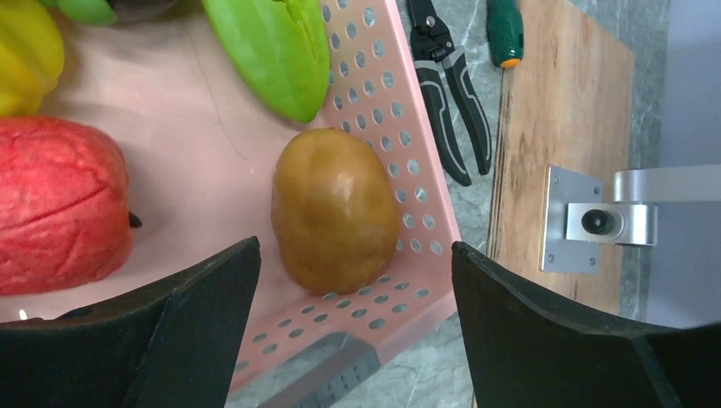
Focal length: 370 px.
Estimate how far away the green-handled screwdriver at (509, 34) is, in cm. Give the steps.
Actual span ≈ 2.9 cm
Edges: (487, 34), (523, 34)
Span in the image = 523 − 487 = 36 px
Depth = focal length × actual span ÷ span in the image = 370 × 2.9 ÷ 36 = 29.8 cm
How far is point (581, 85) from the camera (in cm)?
38.4
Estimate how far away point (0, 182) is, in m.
0.109
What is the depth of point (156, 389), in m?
0.078
